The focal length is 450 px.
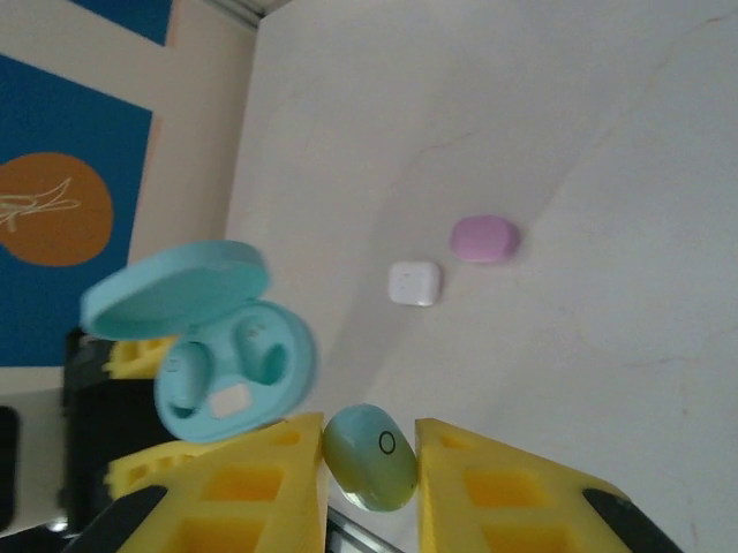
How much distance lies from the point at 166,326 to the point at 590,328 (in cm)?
31.3

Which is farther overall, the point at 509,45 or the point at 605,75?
the point at 509,45

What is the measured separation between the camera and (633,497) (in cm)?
31.6

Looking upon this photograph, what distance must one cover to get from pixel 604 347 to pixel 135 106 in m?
0.733

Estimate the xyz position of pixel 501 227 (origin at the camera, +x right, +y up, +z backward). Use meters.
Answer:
(0.115, 0.042, -0.389)

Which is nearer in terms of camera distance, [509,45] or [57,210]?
[509,45]

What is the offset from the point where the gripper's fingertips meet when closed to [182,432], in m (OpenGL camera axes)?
(-0.061, -0.017, -0.052)

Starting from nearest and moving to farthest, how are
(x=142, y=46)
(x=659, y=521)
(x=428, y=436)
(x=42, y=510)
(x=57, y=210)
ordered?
1. (x=428, y=436)
2. (x=42, y=510)
3. (x=659, y=521)
4. (x=57, y=210)
5. (x=142, y=46)

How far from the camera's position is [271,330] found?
14.6cm

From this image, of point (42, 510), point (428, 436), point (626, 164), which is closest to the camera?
point (428, 436)

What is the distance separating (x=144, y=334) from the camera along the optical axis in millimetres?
152

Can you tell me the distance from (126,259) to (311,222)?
0.330m

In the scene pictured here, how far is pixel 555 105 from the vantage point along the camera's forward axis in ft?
1.298

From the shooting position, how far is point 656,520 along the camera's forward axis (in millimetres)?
304

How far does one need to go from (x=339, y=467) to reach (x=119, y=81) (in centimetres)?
78.9

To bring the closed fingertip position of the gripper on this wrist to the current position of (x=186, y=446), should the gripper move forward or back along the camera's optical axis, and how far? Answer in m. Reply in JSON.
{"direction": "forward", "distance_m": 0.056}

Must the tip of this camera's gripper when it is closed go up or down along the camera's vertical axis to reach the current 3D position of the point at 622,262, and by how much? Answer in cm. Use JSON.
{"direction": "up", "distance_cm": 4.5}

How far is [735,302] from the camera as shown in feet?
0.957

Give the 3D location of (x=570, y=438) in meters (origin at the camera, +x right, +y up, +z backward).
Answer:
(0.158, -0.126, -0.349)

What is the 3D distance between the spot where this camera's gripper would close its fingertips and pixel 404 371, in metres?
0.384

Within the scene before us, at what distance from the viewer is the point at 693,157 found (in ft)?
1.045

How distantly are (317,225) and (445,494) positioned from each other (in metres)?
0.553

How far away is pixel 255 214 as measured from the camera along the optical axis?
714 millimetres

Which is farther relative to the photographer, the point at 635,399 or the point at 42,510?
the point at 635,399

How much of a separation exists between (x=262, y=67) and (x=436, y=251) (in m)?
0.513

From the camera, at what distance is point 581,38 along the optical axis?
38.7 cm

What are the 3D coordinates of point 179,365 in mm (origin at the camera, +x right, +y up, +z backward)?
(-60, -29, -145)
